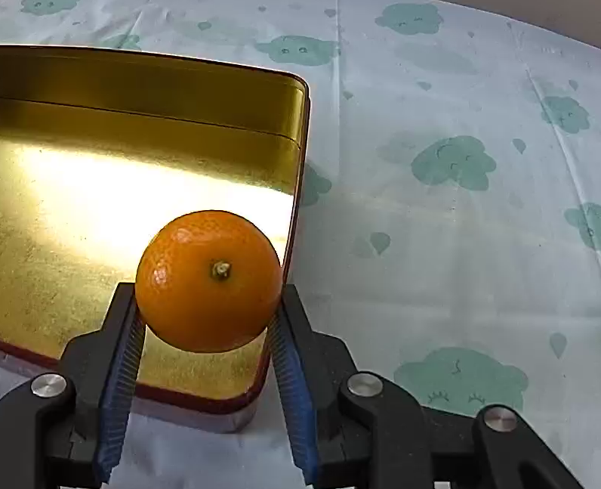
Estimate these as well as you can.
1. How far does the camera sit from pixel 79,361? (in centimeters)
8.3 centimeters
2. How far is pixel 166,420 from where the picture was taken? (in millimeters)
180 millimeters
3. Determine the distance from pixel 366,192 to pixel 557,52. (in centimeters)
31.0 centimeters
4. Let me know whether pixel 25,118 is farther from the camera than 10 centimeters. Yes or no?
yes
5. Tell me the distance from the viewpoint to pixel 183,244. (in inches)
3.9 inches
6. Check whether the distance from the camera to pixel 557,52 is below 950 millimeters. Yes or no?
yes
